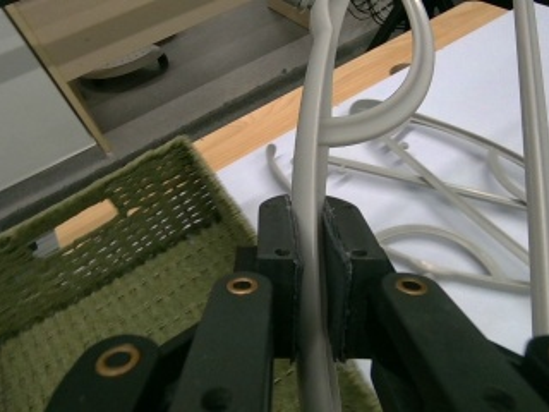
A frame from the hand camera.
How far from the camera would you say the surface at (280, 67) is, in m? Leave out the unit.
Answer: 1.678
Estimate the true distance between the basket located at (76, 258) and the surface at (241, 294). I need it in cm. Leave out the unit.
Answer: 33.6
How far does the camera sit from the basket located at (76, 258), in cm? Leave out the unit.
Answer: 34.8
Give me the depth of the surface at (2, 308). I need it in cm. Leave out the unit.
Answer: 33.5
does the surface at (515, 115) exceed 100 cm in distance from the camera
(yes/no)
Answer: no
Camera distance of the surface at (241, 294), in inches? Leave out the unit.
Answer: 2.7
